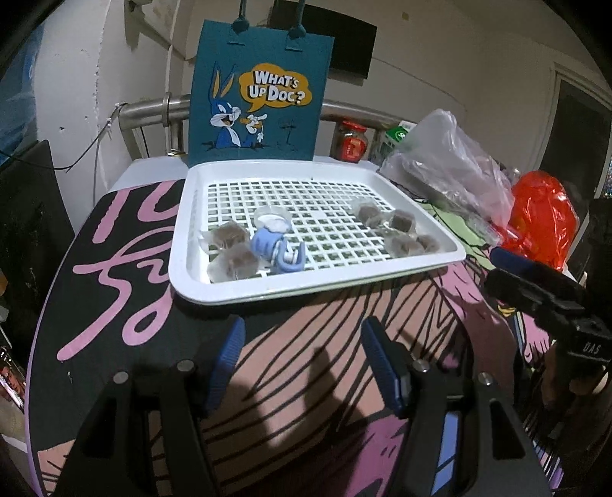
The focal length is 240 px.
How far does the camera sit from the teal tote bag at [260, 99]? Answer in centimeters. 36.8cm
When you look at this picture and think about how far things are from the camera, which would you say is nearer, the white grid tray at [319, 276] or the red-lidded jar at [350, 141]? the white grid tray
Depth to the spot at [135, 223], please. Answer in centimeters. 23.5cm
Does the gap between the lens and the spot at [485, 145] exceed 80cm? yes
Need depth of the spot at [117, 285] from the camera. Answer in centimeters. 16.4cm
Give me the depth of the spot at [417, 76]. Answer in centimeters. 139.6cm
